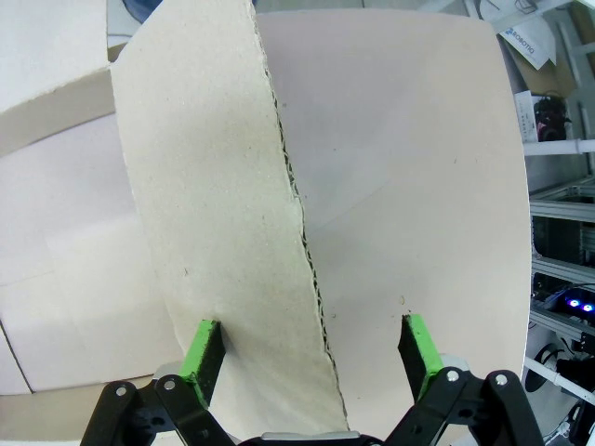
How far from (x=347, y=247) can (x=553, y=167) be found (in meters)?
1.809

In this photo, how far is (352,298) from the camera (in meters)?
0.324

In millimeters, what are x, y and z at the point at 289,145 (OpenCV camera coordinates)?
(-8, -76, 291)

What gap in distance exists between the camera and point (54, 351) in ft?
0.849

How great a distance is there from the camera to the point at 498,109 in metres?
0.339

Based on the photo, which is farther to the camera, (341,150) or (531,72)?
(531,72)

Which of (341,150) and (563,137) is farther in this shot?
(563,137)

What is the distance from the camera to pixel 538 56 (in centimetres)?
121.0

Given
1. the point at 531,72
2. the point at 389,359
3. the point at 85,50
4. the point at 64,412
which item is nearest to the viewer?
the point at 85,50

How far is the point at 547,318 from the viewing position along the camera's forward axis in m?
1.243

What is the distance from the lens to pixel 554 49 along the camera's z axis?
123.7 cm

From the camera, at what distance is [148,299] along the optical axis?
0.277 meters

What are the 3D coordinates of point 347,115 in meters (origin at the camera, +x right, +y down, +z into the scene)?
(0.046, -0.108, 0.299)

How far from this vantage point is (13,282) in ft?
0.793

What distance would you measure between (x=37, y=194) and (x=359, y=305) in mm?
330

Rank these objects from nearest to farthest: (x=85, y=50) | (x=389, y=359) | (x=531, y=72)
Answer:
(x=85, y=50)
(x=389, y=359)
(x=531, y=72)

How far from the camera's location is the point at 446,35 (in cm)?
31.2

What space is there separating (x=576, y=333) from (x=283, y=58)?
155.2cm

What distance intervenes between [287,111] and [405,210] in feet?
0.493

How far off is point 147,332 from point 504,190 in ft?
1.389

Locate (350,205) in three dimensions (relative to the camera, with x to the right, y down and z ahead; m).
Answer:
(0.049, -0.024, 0.311)

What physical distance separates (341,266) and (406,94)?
0.186m

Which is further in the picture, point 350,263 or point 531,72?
point 531,72
